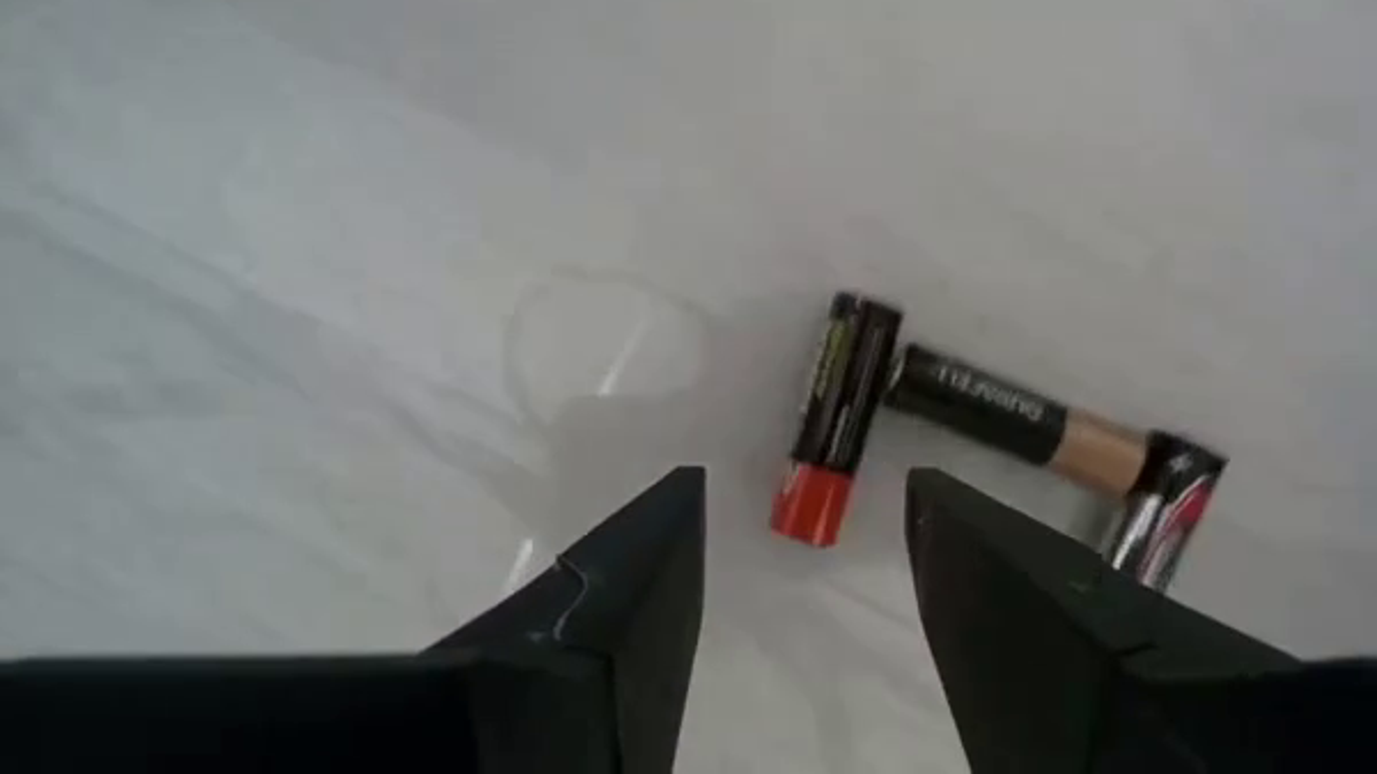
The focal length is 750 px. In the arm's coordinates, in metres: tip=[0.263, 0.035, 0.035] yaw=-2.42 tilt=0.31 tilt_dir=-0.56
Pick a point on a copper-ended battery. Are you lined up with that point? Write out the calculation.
Copper-ended battery: pixel (1008, 414)
Where the gripper would land: (811, 452)
Error right in the image ~ 0.036 m
Error up in the image ~ 0.008 m
Image right, in the arm's axes = (cos(yaw), sin(yaw)) = (cos(-2.42), sin(-2.42)) = (-0.751, -0.661)
Image up, in the arm's axes = (-sin(yaw), cos(yaw)) = (0.661, -0.751)
Move = error right * image right + error up * image up = 0.036 * (-0.751, -0.661) + 0.008 * (0.661, -0.751) = (-0.022, -0.030) m
Target = tip + move = (0.263, 0.035) + (-0.022, -0.030) = (0.241, 0.005) m
Length of the move = sqrt((-0.022)**2 + (-0.030)**2) = 0.037 m
Lined up (within 0.02 m)? 0.037 >= 0.02, so no
